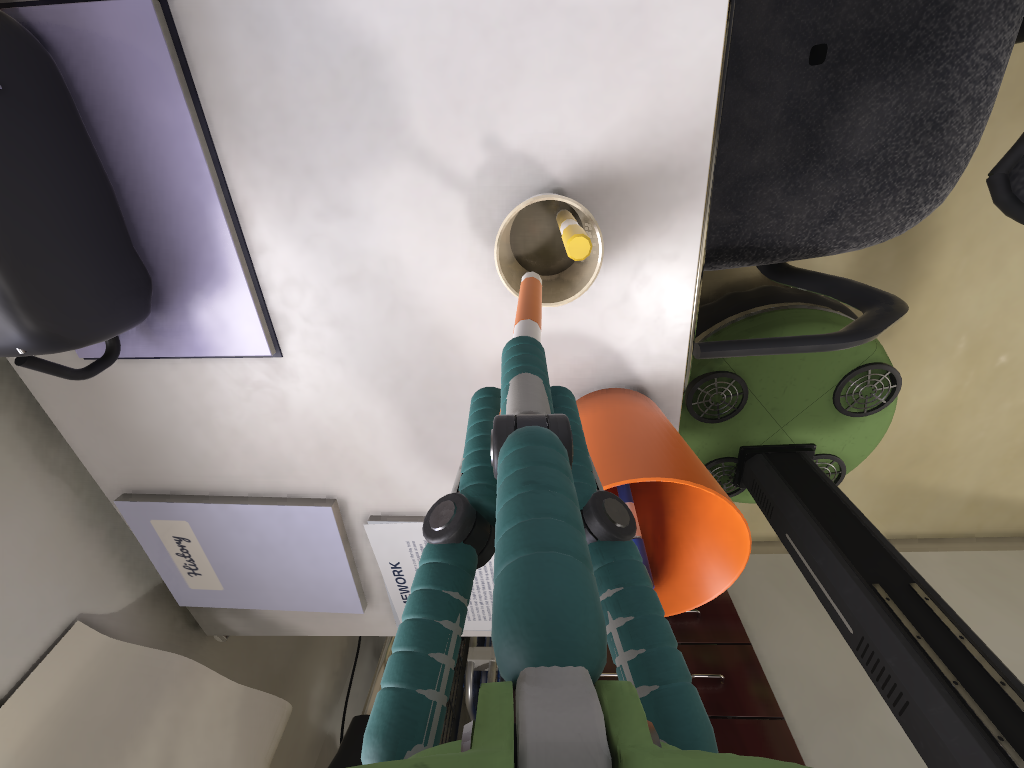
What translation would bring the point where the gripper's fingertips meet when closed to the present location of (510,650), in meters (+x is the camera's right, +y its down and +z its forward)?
(-0.004, 0.022, -0.086)

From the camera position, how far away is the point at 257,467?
472 mm

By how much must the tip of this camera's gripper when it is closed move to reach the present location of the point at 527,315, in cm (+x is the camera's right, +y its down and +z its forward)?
(0.3, -3.7, 4.7)

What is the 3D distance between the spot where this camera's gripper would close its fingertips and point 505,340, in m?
0.255

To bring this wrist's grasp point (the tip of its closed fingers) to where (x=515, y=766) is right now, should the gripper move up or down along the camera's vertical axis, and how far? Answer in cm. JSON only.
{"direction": "down", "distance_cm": 2.8}

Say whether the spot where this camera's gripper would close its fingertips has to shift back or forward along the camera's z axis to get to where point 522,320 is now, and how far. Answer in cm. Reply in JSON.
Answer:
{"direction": "forward", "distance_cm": 4.4}

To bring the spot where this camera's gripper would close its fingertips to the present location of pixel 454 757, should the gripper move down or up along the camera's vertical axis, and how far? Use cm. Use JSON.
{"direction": "down", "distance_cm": 2.4}

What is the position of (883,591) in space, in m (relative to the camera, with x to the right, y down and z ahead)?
(0.601, 0.335, 0.662)

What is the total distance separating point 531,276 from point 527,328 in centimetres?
6.9

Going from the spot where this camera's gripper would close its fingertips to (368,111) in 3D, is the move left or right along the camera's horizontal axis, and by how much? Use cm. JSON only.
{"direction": "left", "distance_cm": 11.0}

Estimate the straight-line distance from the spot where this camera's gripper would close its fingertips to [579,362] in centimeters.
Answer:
26.5

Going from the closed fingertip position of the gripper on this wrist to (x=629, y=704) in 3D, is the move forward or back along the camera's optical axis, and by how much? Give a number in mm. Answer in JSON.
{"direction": "back", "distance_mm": 92}

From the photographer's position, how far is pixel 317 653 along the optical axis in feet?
3.207

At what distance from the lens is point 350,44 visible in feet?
0.933

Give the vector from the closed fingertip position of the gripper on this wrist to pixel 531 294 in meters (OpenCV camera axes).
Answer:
(0.006, -0.051, 0.069)

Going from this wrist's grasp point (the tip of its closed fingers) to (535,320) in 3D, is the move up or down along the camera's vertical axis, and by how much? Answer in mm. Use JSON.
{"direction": "up", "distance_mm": 34}

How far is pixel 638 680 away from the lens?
0.078 meters

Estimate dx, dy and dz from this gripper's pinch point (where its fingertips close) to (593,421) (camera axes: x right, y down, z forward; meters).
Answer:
(0.065, 0.025, 0.216)
